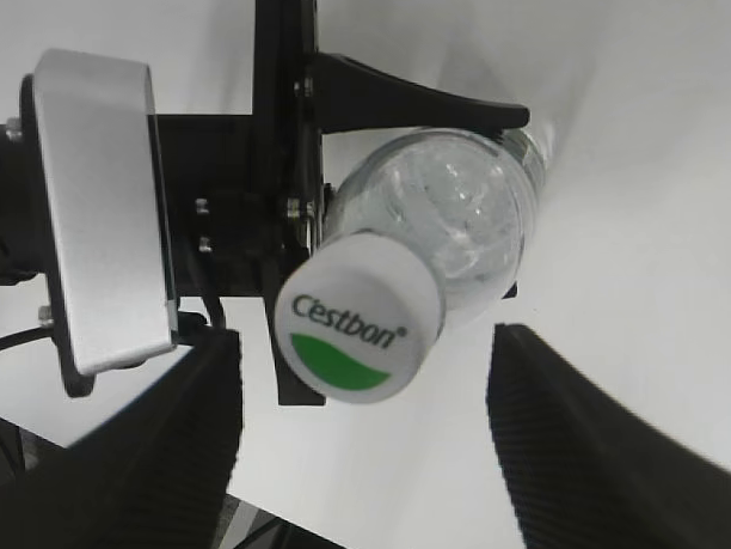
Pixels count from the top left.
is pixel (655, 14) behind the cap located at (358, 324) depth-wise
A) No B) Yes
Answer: B
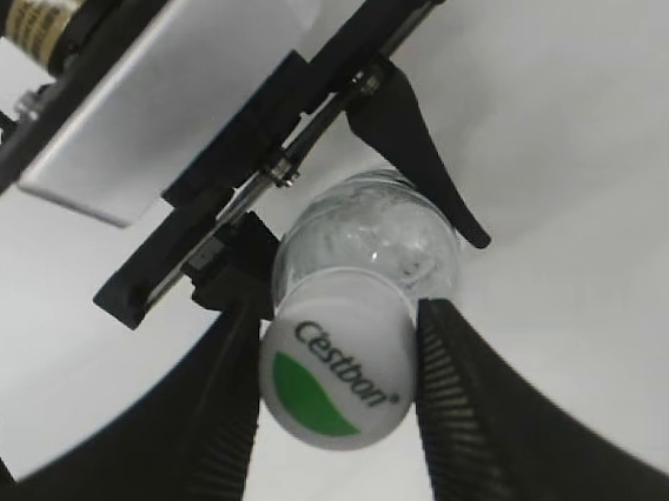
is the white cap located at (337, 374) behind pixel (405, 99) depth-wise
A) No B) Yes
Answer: A
